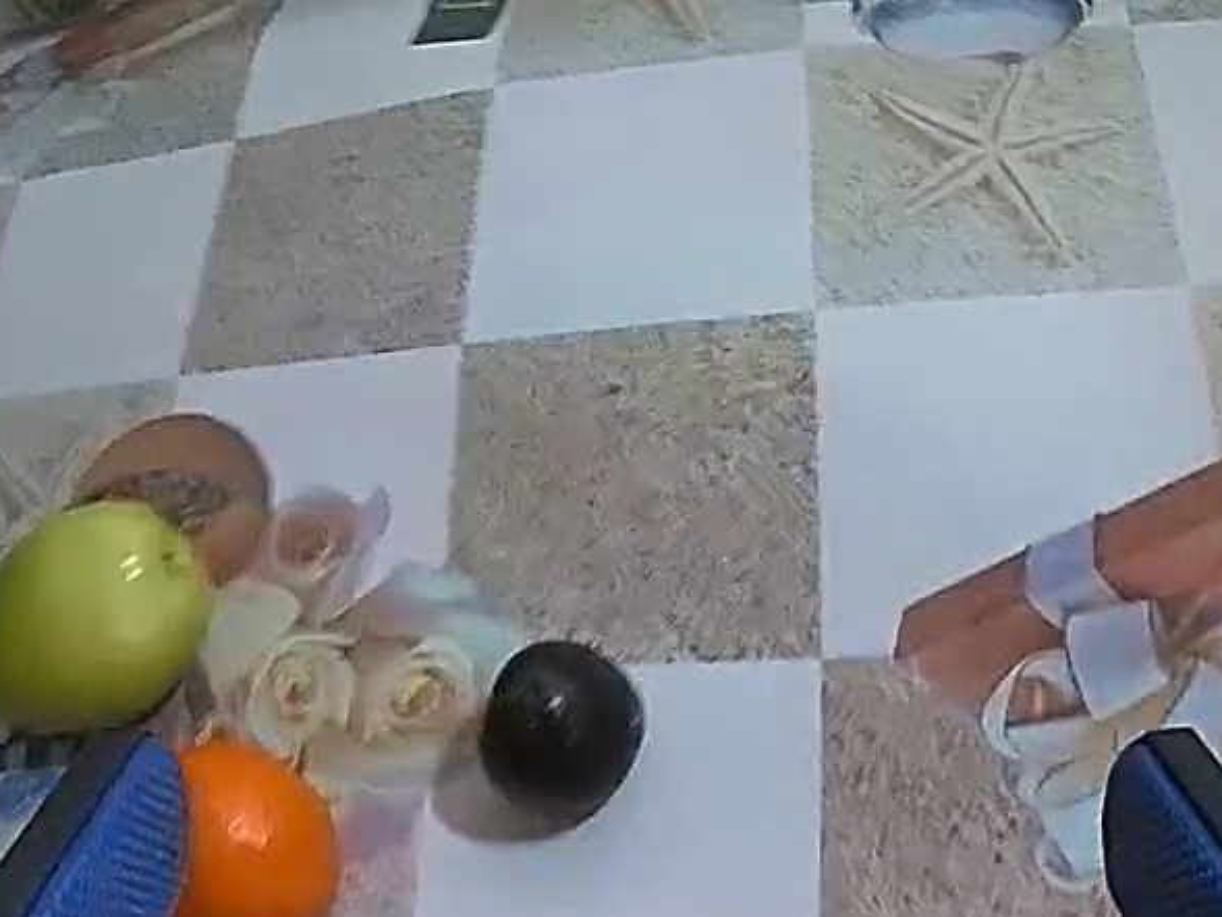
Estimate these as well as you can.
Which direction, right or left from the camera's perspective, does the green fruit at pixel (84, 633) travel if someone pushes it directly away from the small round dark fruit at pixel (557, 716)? Left
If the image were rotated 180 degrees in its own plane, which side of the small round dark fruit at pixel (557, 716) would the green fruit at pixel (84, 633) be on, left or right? Right
